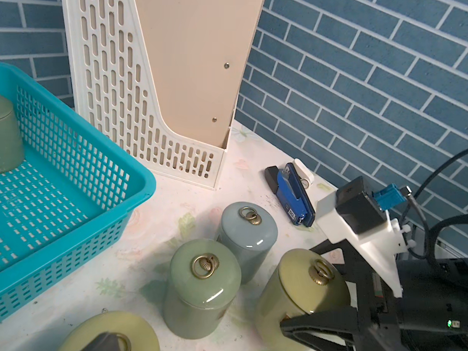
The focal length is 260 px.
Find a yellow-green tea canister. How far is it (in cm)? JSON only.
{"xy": [298, 292], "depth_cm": 25.4}
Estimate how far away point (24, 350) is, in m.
0.25
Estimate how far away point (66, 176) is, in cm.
39.6
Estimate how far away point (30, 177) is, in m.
0.39
